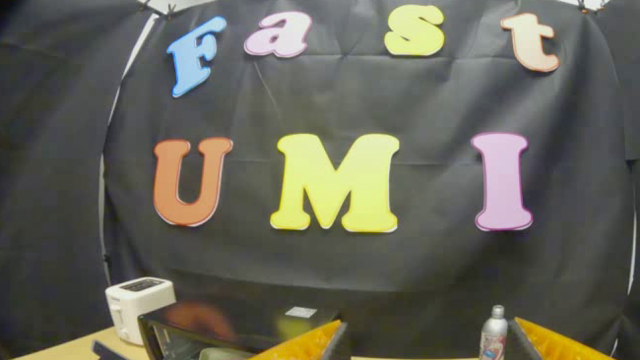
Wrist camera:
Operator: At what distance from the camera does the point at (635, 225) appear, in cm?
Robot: About 62 cm.
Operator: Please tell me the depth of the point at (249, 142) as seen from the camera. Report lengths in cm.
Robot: About 98 cm.
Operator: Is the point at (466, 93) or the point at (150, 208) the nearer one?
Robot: The point at (466, 93).
